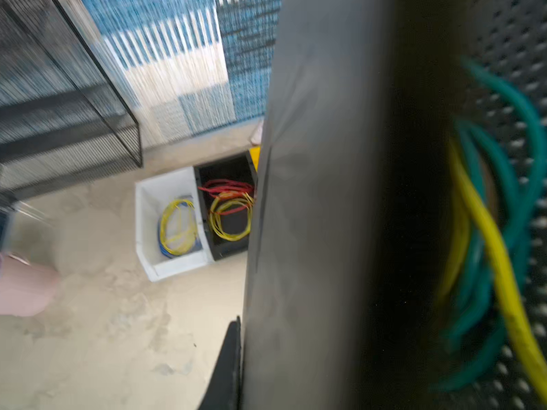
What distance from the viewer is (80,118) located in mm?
457

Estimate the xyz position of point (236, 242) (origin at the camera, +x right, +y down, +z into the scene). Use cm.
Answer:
(-7.1, 6.4, 42.5)

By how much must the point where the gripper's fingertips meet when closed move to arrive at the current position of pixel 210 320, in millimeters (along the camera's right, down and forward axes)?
(-106, 147, 316)

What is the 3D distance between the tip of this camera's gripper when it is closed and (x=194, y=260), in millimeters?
355

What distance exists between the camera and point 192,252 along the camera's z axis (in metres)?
0.449

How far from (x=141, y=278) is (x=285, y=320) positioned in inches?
18.66

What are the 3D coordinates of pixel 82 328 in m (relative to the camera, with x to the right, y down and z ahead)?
(-0.361, 0.218, 0.402)

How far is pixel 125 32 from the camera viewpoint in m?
0.388

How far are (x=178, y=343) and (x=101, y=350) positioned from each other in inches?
5.57

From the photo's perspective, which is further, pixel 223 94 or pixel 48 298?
pixel 223 94

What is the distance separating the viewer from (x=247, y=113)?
2.084ft

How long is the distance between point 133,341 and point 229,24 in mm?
596

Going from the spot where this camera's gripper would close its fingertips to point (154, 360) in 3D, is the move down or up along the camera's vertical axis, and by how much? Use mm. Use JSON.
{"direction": "down", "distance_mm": 203}

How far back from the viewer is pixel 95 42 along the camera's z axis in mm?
380

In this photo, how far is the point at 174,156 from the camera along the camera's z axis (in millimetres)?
568

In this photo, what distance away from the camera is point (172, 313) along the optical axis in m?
0.415

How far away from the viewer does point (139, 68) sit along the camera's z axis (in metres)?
0.444

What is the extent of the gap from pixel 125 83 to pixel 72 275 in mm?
396

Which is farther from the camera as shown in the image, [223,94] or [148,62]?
[223,94]

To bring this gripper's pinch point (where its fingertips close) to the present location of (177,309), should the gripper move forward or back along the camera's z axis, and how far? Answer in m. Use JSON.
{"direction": "forward", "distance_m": 0.323}

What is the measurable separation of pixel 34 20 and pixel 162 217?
35.4 centimetres

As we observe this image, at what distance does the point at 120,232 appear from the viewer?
0.481 meters

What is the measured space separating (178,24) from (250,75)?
0.188 m

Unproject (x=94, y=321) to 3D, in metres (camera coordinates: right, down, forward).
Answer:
(-0.340, 0.207, 0.407)

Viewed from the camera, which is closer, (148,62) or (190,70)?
(148,62)
